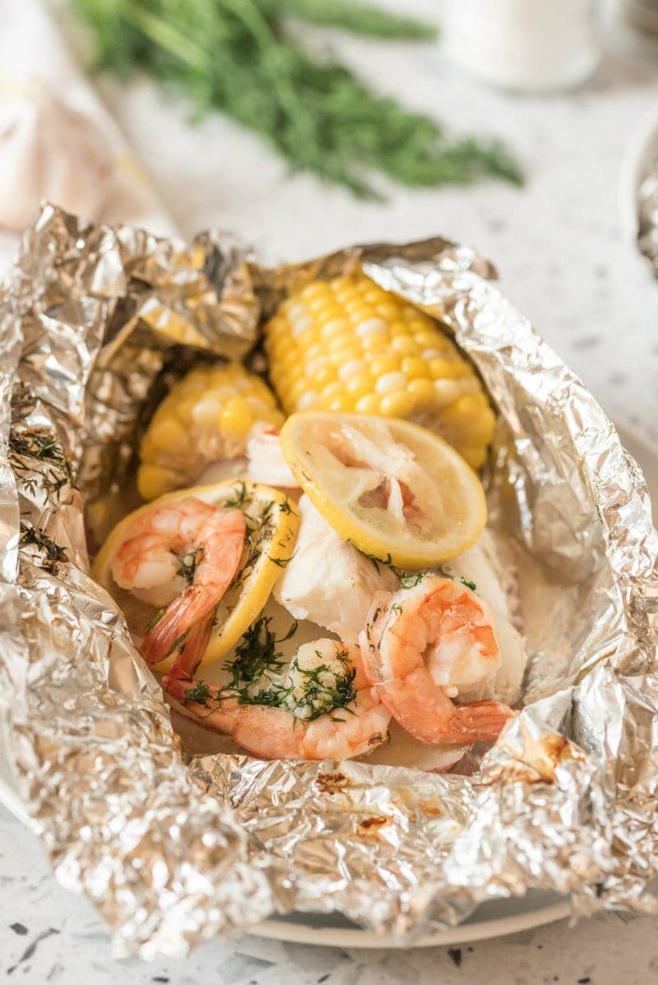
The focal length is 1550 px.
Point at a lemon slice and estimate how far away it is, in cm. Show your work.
Pixel: (387, 486)
Edge pixels: (283, 427), (478, 537)
Size in the image = sqrt((478 - 283)^2 + (537 - 427)^2) = 224 px
True size ≈ 6.3 cm
Distance = focal length * true size / size in the image = 1550 * 6.3 / 224 = 43.6 cm
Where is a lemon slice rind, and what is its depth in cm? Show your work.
Pixel: (251, 573)
Edge pixels: (119, 603), (297, 512)
Size in the image = sqrt((297 - 119)^2 + (603 - 512)^2) = 200 px
True size ≈ 5.5 cm
Distance = focal length * true size / size in the image = 1550 * 5.5 / 200 = 42.6 cm
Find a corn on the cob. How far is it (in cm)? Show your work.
Pixel: (375, 362)
Edge pixels: (275, 314), (493, 418)
Size in the image = sqrt((493 - 275)^2 + (418 - 314)^2) = 242 px
True size ≈ 7.5 cm
Distance = focal length * true size / size in the image = 1550 * 7.5 / 242 = 48.0 cm
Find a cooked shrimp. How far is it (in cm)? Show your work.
Pixel: (295, 706)
Edge pixels: (164, 689), (388, 712)
Size in the image = sqrt((388 - 164)^2 + (712 - 689)^2) = 225 px
True size ≈ 5.9 cm
Distance = focal length * true size / size in the image = 1550 * 5.9 / 225 = 40.6 cm
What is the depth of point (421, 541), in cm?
42.4
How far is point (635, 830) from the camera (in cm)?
36.9
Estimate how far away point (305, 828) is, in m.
0.377
